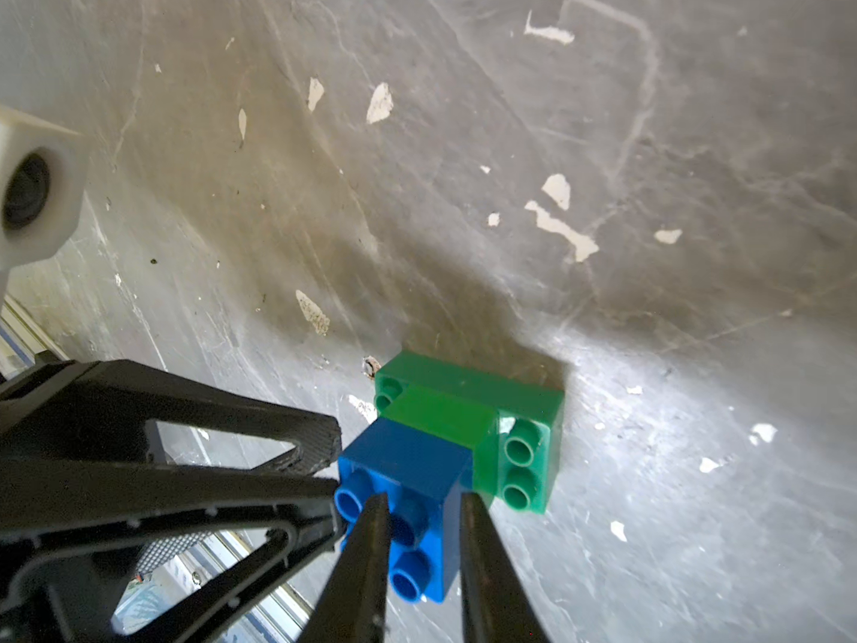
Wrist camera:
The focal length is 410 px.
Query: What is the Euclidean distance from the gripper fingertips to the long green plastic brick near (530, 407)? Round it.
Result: 5 centimetres
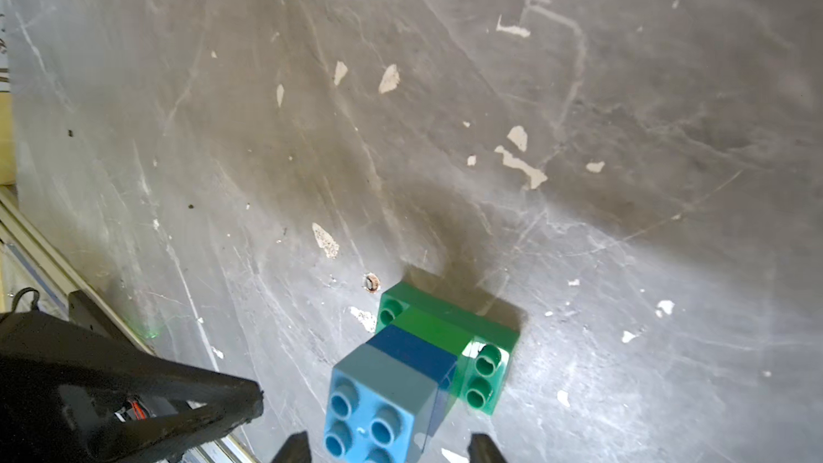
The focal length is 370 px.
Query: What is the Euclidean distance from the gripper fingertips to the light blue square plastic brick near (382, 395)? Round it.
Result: 2 centimetres
